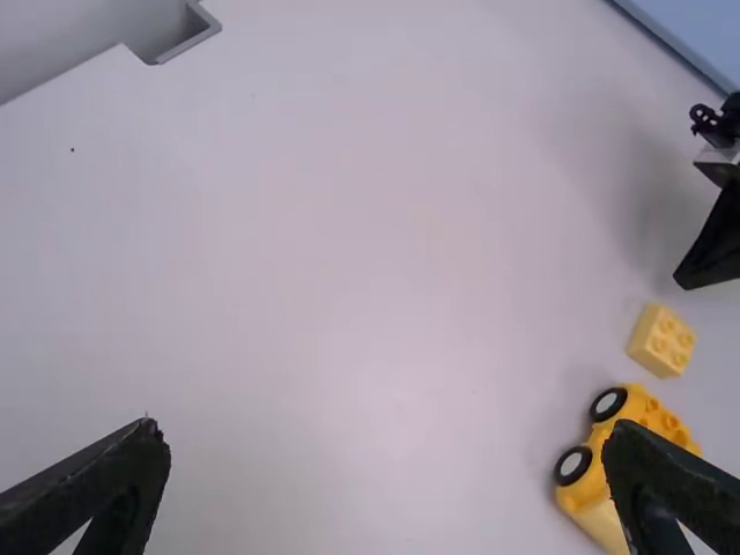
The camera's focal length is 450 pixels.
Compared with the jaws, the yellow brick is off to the right.
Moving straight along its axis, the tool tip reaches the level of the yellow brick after 19 cm.
